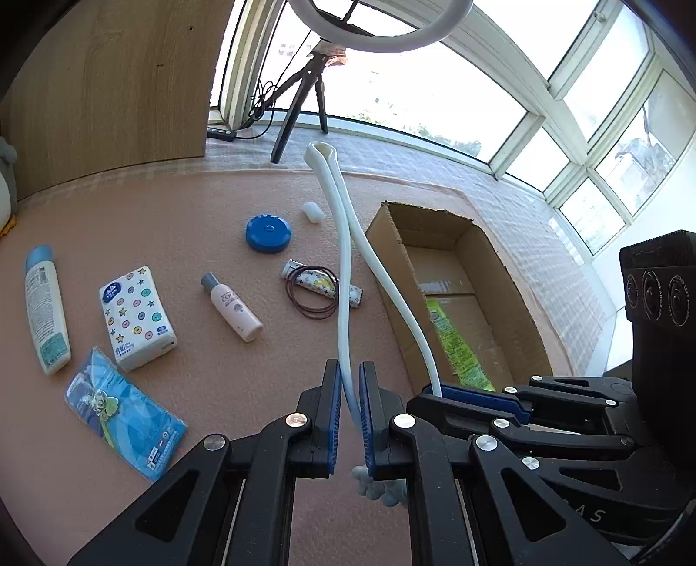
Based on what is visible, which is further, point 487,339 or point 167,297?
point 487,339

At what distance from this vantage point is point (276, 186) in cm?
33.6

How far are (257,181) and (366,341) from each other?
0.258 m

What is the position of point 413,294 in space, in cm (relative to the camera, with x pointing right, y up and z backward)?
(5.7, 0.2, -23.6)

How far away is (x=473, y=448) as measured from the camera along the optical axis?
0.065 metres

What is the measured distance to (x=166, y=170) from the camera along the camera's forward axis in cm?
28.5

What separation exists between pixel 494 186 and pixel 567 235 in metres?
0.663

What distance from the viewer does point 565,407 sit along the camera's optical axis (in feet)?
0.311

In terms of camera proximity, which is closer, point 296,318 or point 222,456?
point 222,456

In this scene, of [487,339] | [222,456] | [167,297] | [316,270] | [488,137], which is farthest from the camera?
[488,137]

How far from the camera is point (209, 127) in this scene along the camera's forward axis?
36.0 centimetres

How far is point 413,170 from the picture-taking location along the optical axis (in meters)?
0.540

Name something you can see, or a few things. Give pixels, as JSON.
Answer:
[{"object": "long white U-shaped flexible massager", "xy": [344, 261]}]

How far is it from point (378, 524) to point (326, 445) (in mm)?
171

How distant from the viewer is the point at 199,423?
162mm

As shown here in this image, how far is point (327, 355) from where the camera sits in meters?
0.234

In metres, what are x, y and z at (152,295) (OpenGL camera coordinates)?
(-0.157, 0.001, -0.172)

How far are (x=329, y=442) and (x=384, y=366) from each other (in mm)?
180
